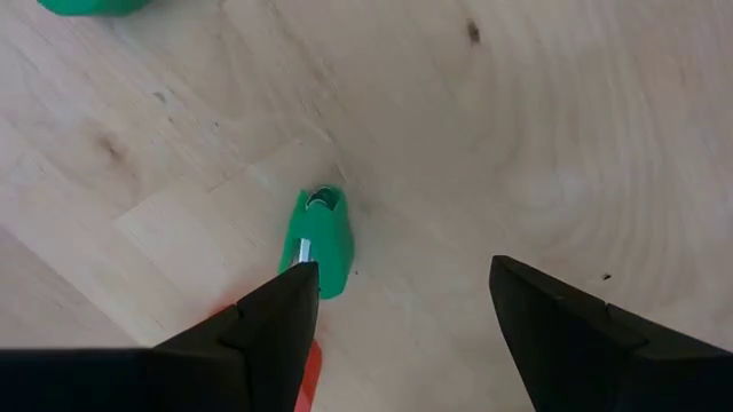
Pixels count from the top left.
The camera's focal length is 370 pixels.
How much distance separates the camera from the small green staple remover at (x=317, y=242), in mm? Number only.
124
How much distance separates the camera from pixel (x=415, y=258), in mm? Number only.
144
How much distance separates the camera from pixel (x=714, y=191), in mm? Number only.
119
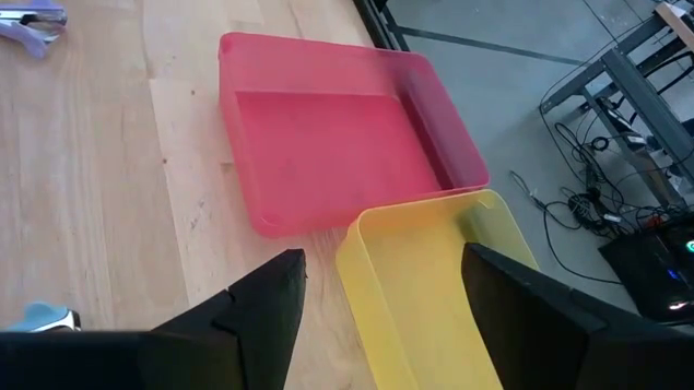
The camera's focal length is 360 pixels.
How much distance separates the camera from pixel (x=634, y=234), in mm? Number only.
1992
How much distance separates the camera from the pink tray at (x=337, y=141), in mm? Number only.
402
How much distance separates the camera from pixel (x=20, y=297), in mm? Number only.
224
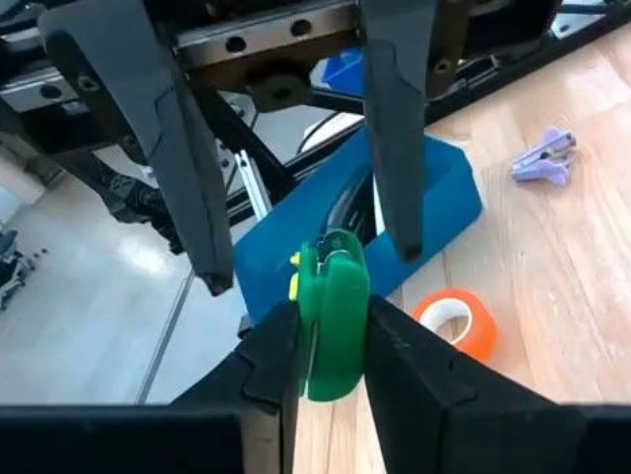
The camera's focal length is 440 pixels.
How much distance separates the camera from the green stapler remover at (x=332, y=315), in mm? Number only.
93
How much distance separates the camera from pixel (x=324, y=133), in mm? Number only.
721
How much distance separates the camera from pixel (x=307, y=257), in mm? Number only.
103
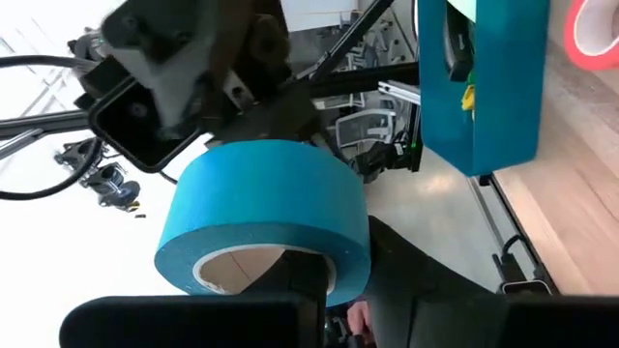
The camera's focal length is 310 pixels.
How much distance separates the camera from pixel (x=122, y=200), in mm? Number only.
2717
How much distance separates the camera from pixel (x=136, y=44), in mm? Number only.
126
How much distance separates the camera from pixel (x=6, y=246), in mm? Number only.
2266
